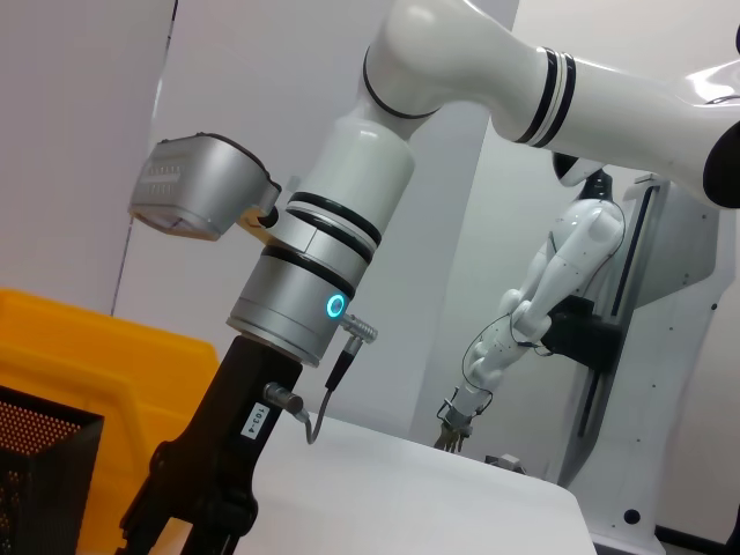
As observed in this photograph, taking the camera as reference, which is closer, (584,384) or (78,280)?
(78,280)

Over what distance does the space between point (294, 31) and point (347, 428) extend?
1.546ft

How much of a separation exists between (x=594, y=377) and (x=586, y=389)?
0.041 m

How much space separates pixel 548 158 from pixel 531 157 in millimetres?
58

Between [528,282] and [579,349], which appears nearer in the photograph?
[579,349]

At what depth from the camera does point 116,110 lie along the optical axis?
786 millimetres

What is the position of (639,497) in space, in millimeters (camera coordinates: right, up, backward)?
(791, -620, -2028)

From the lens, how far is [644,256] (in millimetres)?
1997

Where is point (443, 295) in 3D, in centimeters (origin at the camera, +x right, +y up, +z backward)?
(9.8, -1.8, -84.6)

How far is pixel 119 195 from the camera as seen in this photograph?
84.2 cm

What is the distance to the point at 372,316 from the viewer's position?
0.859m

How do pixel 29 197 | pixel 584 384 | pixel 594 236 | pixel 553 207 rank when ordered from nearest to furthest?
pixel 29 197 < pixel 594 236 < pixel 584 384 < pixel 553 207

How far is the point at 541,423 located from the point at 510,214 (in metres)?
0.731

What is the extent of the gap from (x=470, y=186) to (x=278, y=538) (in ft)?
1.538

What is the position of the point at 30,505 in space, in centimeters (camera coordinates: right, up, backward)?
(-15.4, -10.5, -33.1)

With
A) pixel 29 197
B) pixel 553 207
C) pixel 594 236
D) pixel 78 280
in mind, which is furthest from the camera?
pixel 553 207

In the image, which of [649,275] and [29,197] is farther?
[649,275]

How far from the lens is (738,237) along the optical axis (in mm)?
2007

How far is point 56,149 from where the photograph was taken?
70.4 centimetres

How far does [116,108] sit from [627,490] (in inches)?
70.77

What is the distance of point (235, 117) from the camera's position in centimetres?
85.4

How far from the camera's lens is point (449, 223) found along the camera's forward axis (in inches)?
33.09

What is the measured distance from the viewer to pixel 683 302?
1.974 m
